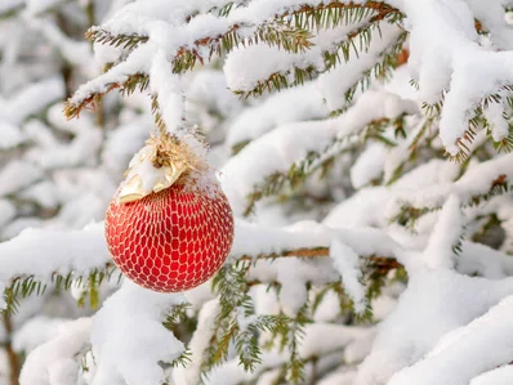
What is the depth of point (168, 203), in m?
2.252
